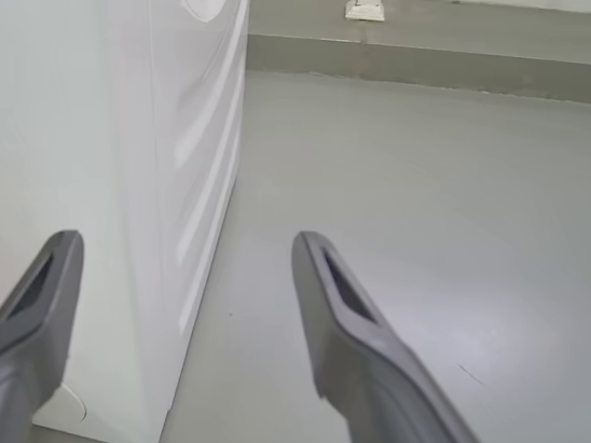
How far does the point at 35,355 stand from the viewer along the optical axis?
0.235 feet

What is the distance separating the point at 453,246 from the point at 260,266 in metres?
0.232

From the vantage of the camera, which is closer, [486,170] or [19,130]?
[19,130]

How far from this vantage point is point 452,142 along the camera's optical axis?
847 millimetres

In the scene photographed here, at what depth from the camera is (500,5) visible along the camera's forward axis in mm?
1069

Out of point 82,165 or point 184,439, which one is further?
point 184,439

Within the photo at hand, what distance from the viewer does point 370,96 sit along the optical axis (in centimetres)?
90.8

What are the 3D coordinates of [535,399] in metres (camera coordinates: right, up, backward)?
(0.206, -0.154, -0.543)

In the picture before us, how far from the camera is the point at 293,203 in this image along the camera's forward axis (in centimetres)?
70.3

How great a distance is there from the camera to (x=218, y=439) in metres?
0.467

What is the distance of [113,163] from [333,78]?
0.778 metres

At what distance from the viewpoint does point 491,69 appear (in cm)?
94.2

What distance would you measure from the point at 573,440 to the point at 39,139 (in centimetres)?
50.3

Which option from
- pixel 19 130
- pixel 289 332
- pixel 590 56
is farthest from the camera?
pixel 590 56

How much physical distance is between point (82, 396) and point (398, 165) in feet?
1.838

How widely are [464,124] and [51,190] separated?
0.761m

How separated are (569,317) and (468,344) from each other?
0.388ft

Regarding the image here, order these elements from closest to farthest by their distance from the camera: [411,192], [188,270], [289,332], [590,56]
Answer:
[188,270] → [289,332] → [411,192] → [590,56]

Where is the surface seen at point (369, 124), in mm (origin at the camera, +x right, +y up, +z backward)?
(111, 152, -856)

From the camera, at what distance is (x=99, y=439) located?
0.403 meters

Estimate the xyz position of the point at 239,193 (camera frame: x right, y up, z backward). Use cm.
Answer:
(-7.3, 3.7, -69.7)

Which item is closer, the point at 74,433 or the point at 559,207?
the point at 74,433

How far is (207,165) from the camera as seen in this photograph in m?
0.444
